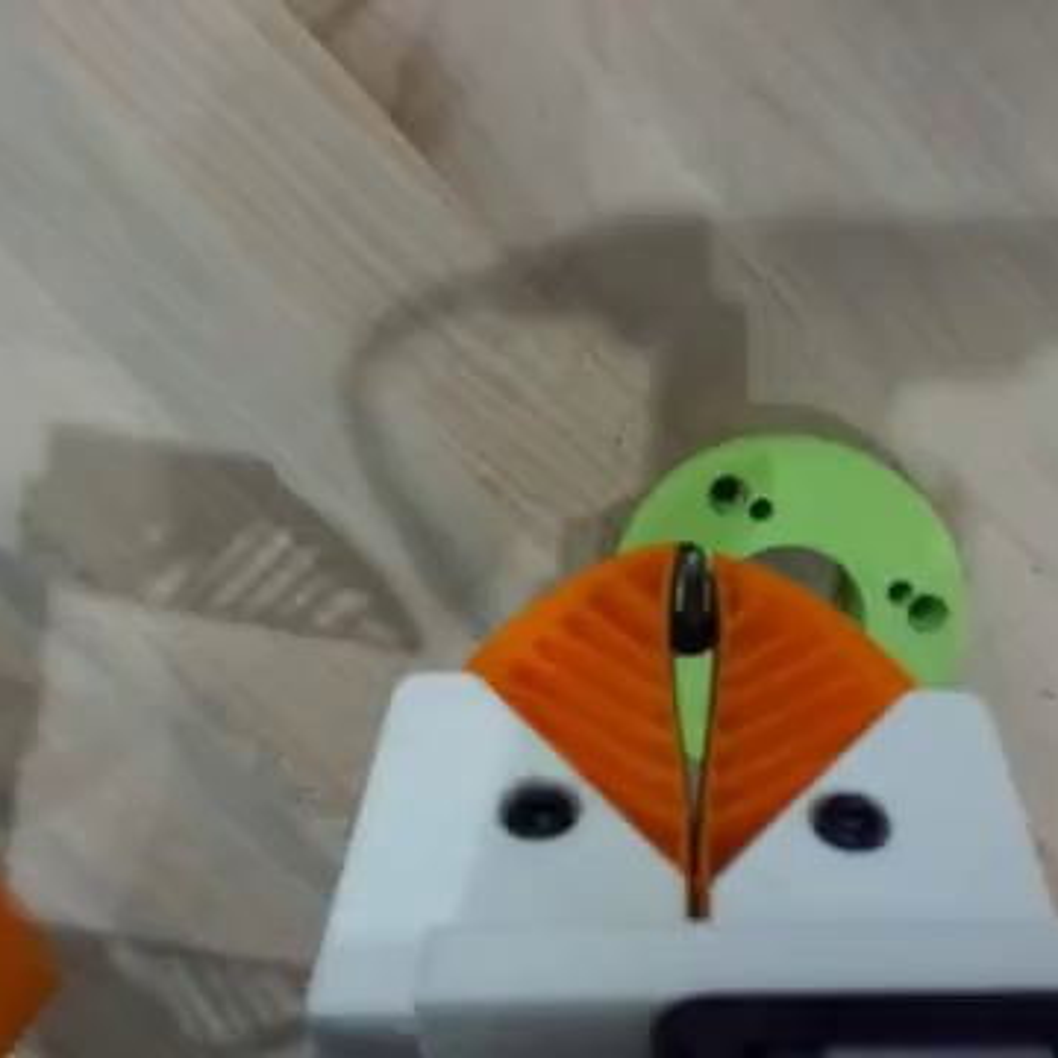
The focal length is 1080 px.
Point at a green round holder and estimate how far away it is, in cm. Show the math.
Pixel: (803, 527)
Edges: (675, 469), (966, 596)
Size in pixels = √((966 - 675)² + (596 - 469)²) = 318 px
Actual size ≈ 7.8 cm
Distance from the camera = focal length · actual size / size in pixels = 1080 · 7.8 / 318 = 26.5 cm
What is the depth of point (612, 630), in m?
0.170
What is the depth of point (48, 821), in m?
0.296
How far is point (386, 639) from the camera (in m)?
0.285
